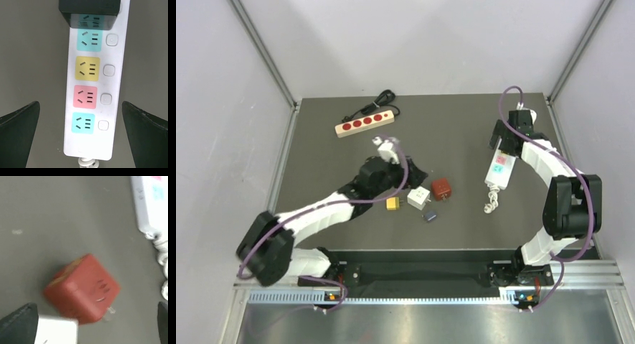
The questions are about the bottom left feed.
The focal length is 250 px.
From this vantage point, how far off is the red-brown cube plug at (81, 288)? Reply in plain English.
It's about 10.1 inches away.

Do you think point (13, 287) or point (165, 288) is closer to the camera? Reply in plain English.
Pretty sure it's point (13, 287).

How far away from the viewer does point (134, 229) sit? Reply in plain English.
I'd say 16.2 inches.

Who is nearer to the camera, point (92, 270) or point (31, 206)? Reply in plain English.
Point (92, 270) is nearer.

